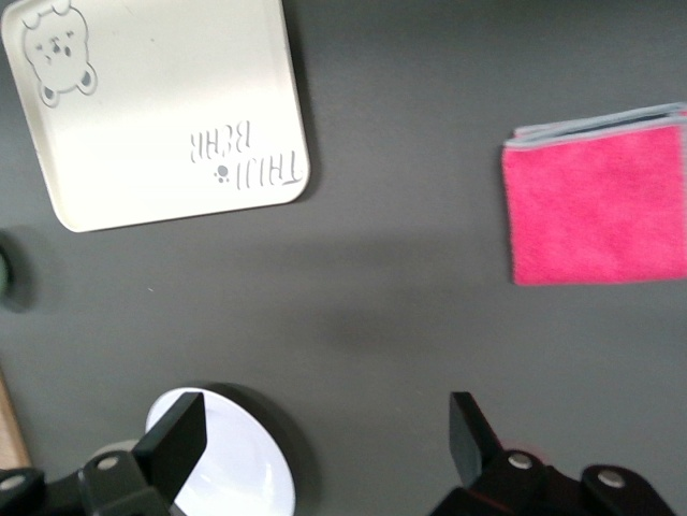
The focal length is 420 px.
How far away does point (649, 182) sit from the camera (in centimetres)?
28.4

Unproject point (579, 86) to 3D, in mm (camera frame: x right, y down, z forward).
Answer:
(168, -125, 298)

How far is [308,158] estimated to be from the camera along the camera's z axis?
1.284 ft

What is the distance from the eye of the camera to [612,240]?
0.302m

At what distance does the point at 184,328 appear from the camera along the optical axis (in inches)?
20.42

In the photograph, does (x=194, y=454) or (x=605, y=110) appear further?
(x=605, y=110)

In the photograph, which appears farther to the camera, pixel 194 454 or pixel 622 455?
pixel 622 455

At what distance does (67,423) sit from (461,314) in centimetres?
68.1

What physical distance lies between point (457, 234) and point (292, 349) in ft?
0.731

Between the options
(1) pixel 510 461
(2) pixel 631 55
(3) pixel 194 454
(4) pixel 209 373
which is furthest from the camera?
(4) pixel 209 373

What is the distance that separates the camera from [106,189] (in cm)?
50.5

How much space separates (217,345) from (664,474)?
457 mm

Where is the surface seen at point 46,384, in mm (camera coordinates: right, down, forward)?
(-493, 205, 674)

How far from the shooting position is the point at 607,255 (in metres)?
0.305

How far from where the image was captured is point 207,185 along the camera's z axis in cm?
44.5

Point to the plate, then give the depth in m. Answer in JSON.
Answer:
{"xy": [242, 462], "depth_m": 0.524}

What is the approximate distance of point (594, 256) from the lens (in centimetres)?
30.9

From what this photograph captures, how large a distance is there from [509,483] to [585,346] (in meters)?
0.293
